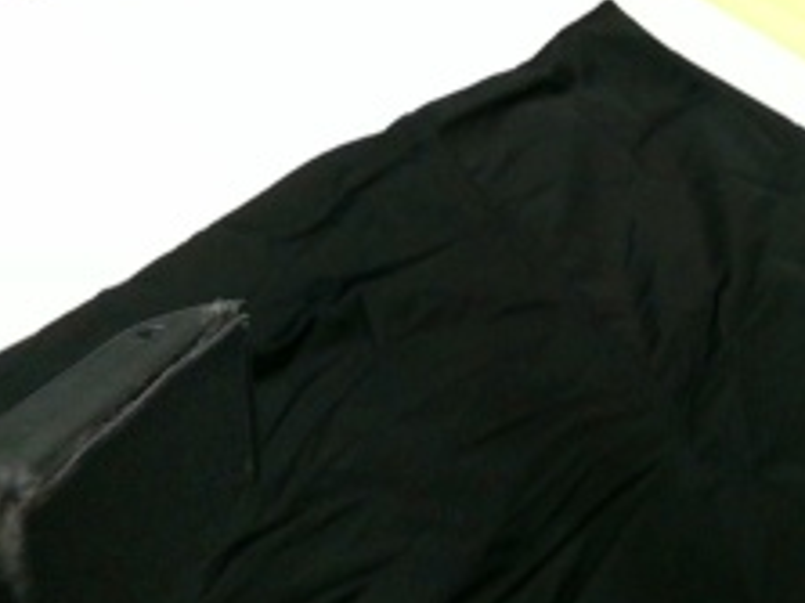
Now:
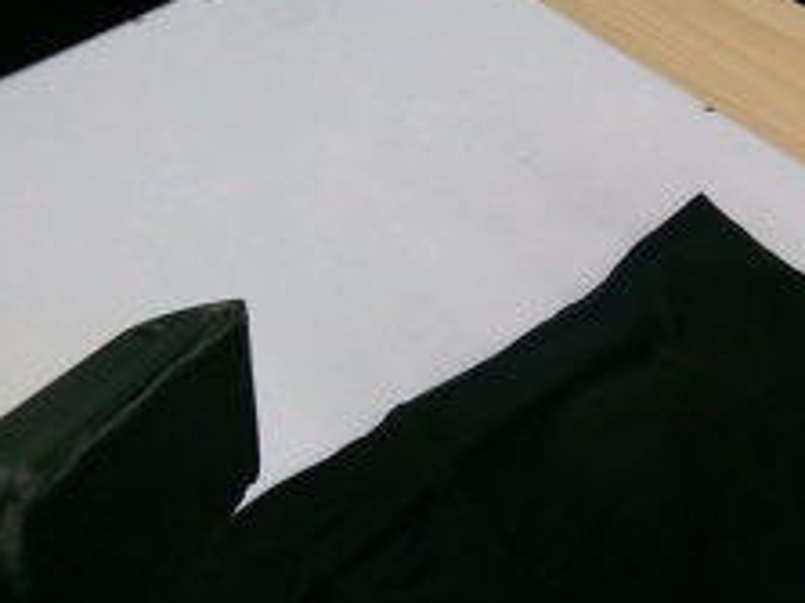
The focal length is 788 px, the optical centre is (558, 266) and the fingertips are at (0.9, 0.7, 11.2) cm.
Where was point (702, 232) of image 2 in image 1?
[608, 23]
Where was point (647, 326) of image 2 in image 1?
[563, 72]
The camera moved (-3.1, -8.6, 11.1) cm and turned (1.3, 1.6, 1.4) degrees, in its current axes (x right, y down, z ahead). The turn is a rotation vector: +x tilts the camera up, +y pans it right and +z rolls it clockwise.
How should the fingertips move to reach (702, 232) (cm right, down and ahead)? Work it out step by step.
Match in image 1: (608, 23)
Lens distortion: small
With the camera's turn undone = (608, 23) rotated by (-1.3, -1.6, -1.4) degrees = (580, 42)
Shift in y = 42 - 232 = -190 px
Pixels from centre = 42 - 266 = -224 px
Depth = (focal length × move down - pixels from centre × move ahead) / shift = (788 × (-8.6) - (-224) × 11.1) / (-190) = (-6776.8 - (-2486.4)) / (-190) = -4290.4 / (-190) = 22.6 cm
Right of the camera = (x - centre x) × depth / focal length = (702 - 558) × 22.6 / 788 = 4.1 cm
Down from the camera = (y - centre y) × depth / focal length = (232 - 266) × 22.6 / 788 = -1.0 cm
Offset = (right, down, depth) - fingertips = (4.1, -1.0, 22.6) - (0.9, 0.7, 11.2) = (3.2, -1.7, 11.4) cm
Between the fingers? no
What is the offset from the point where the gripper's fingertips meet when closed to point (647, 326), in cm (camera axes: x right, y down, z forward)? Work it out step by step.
Match in image 1: (563, 72)
Lens distortion: small
With the camera's turn undone = (563, 72) rotated by (-1.3, -1.6, -1.4) degrees = (537, 91)
Shift in y = 91 - 326 = -235 px
Pixels from centre = 91 - 266 = -175 px
Depth = (focal length × move down - pixels from centre × move ahead) / shift = (788 × (-8.6) - (-175) × 11.1) / (-235) = (-6776.8 - (-1942.5)) / (-235) = -4834.3 / (-235) = 20.6 cm
Right of the camera = (x - centre x) × depth / focal length = (647 - 558) × 20.6 / 788 = 2.3 cm
Down from the camera = (y - centre y) × depth / focal length = (326 - 266) × 20.6 / 788 = 1.6 cm
Offset = (right, down, depth) - fingertips = (2.3, 1.6, 20.6) - (0.9, 0.7, 11.2) = (1.4, 0.9, 9.4) cm
Between the fingers? no
